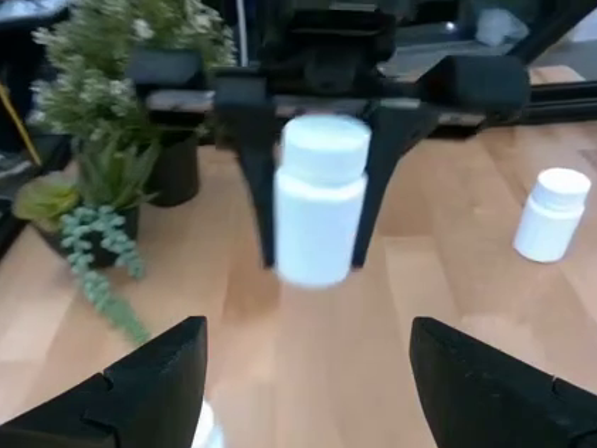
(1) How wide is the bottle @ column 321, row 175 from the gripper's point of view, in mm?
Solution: approx. 39 millimetres
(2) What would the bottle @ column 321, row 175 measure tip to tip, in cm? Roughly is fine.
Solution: approx. 8 centimetres
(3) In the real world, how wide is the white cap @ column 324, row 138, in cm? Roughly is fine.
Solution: approx. 4 centimetres
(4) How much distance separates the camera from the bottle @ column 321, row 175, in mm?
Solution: approx. 189 millimetres
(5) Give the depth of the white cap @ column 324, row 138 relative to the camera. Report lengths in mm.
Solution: approx. 191 millimetres
